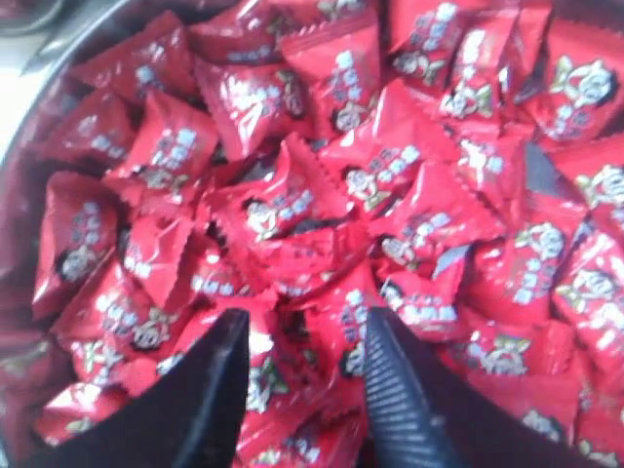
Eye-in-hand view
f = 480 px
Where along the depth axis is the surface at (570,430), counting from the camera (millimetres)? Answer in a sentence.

The photo places the surface at (570,430) at a depth of 126 mm.

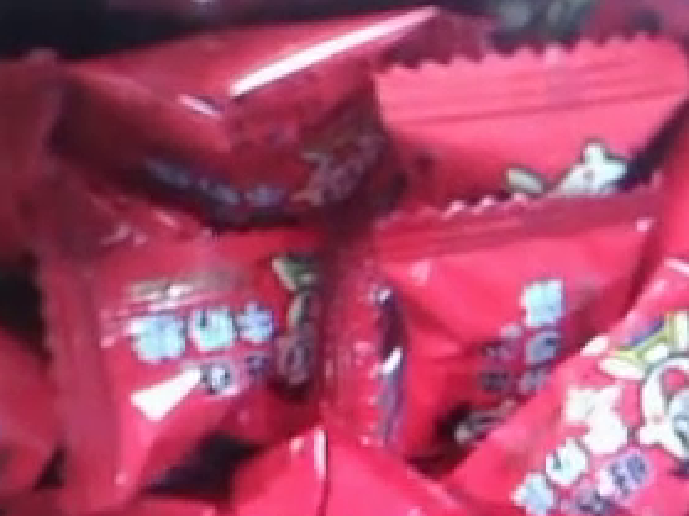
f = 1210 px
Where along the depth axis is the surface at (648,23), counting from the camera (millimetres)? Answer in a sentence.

The photo places the surface at (648,23) at a depth of 114 mm.

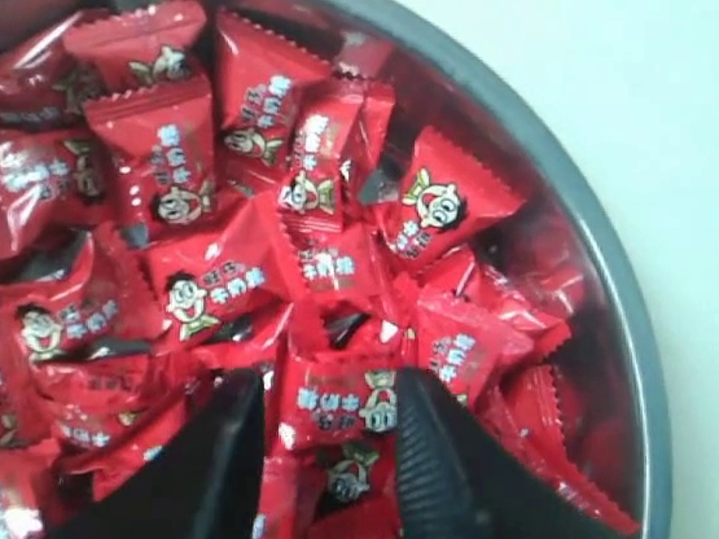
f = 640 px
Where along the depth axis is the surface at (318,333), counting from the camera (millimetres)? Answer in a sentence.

The photo places the surface at (318,333) at a depth of 155 mm.

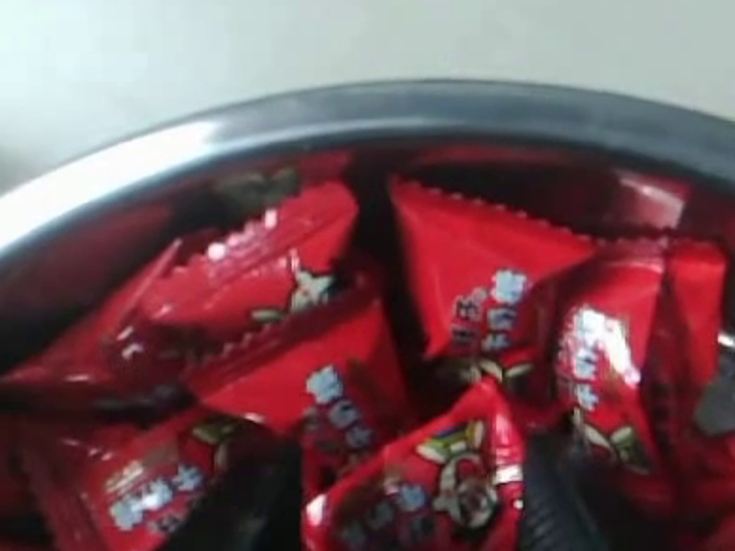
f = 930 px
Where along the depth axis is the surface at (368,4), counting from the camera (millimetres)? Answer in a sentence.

The photo places the surface at (368,4) at a depth of 157 mm.

